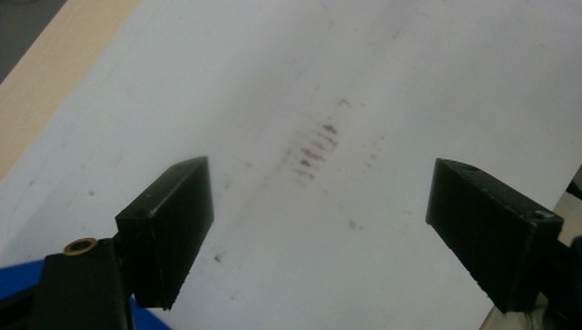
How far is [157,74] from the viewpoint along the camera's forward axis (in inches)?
13.06

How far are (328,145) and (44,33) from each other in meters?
0.369

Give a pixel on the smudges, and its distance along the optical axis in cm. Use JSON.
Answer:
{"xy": [316, 147], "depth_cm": 31.8}

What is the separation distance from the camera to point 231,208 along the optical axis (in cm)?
31.5

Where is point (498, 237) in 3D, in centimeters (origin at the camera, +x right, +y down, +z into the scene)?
(5.1, 1.8, 7.3)

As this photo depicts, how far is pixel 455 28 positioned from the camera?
12.90 inches

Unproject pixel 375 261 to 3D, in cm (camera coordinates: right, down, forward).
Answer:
(8.6, 9.9, 30.5)

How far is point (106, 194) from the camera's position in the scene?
0.320 metres

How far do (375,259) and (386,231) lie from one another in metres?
0.030

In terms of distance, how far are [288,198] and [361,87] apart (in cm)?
14.4

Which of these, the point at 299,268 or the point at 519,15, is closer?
the point at 299,268

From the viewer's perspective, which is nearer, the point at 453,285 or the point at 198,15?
the point at 453,285

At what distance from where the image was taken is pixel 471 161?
0.312m

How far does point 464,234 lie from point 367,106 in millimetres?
253

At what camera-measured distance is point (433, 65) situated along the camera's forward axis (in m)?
0.324

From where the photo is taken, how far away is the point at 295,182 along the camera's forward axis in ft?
1.035

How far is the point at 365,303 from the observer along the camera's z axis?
30.1cm
